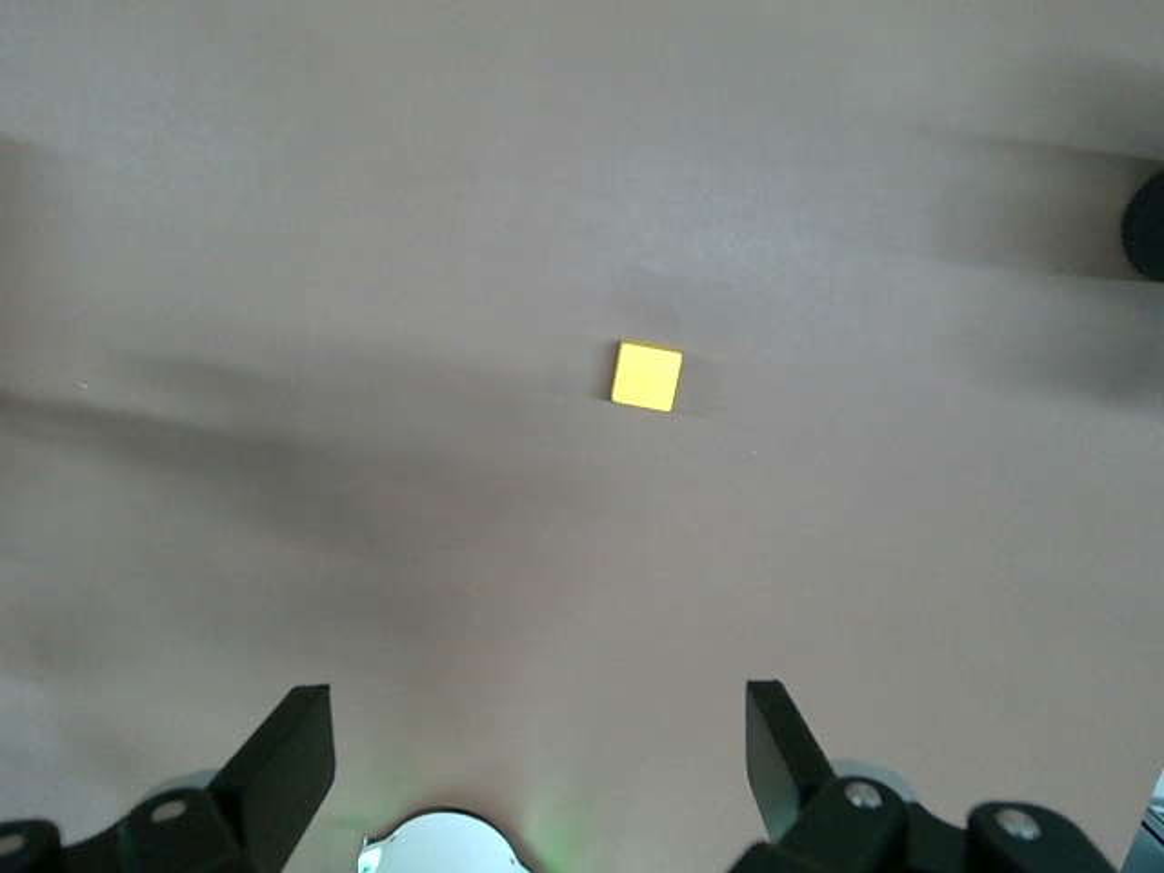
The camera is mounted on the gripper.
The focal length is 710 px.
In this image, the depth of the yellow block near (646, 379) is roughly fifty-eight centimetres.
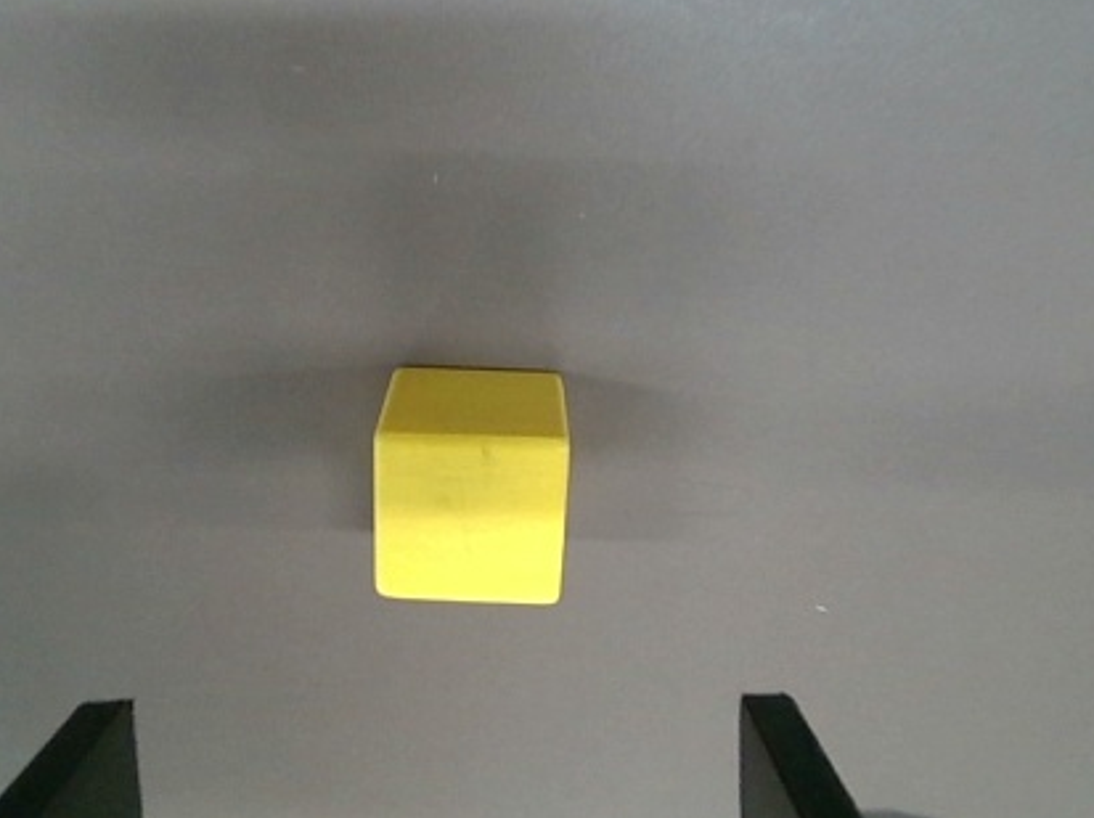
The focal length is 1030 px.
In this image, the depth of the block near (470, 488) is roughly twenty-six centimetres.
